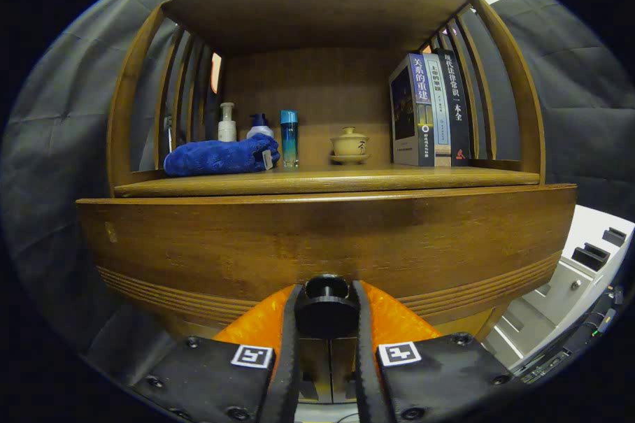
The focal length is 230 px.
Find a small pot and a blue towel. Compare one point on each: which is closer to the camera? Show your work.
Small pot: at (348, 144), depth ≈ 46.0 cm
Blue towel: at (212, 156), depth ≈ 32.1 cm
Depths: 32.1 < 46.0
Closer: blue towel
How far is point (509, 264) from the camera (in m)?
0.155
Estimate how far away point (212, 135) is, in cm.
49.7
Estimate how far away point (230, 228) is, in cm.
14.5
